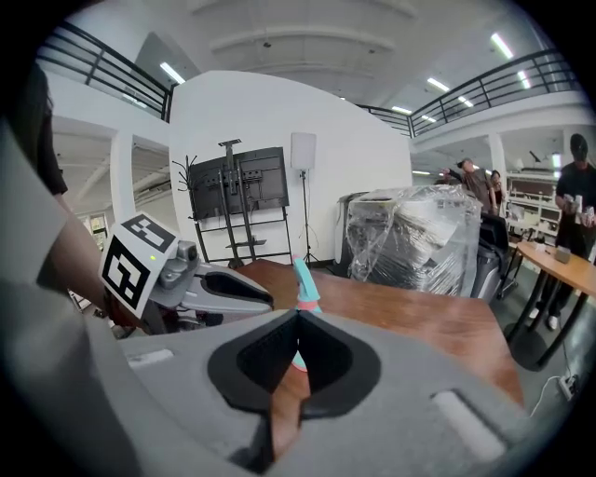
The surface at (218, 119) sits 1.26 metres from the camera.
Along the optical axis, the surface at (397, 123) lies beyond the surface at (404, 328) by 2.53 metres.
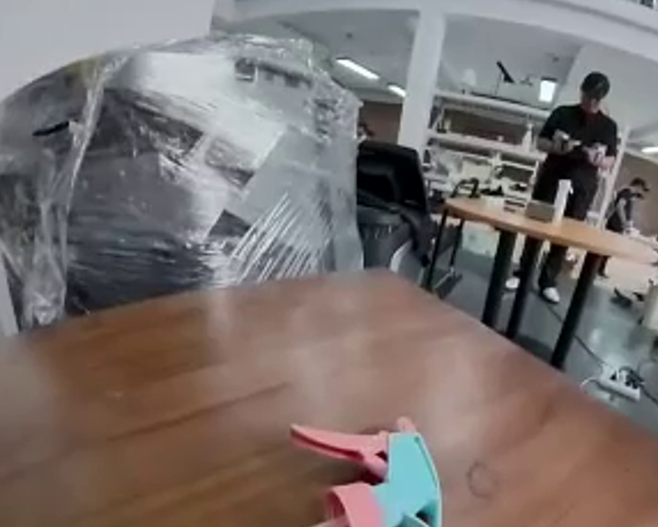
The surface at (629, 454) sits 0.15 metres from the camera.
Along the optical axis, the surface at (521, 314) lies beyond the surface at (180, 298) by 1.25 metres.
